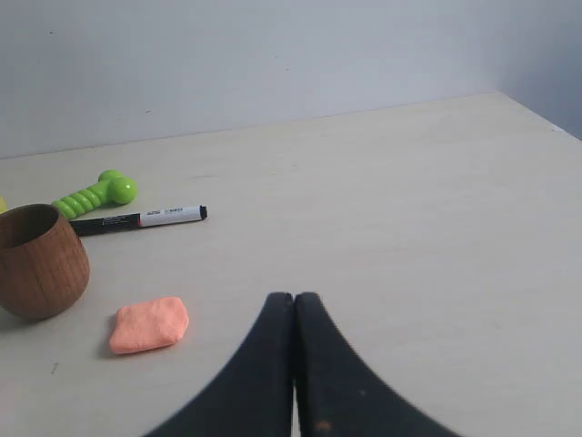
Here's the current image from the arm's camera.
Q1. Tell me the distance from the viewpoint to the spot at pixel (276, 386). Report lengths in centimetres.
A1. The distance from the camera to the spot at pixel (276, 386) is 7.5 centimetres.

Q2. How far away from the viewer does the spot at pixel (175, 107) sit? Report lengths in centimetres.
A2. The camera sees the spot at pixel (175, 107) at a depth of 66.5 centimetres.

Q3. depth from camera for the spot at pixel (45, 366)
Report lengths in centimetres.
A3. The spot at pixel (45, 366) sits 33.9 centimetres from the camera.

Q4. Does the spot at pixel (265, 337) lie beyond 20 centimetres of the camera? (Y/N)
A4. N

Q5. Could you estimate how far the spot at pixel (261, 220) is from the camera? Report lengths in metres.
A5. The spot at pixel (261, 220) lies at roughly 0.477 metres from the camera.

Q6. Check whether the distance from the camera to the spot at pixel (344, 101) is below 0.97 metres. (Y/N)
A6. Y

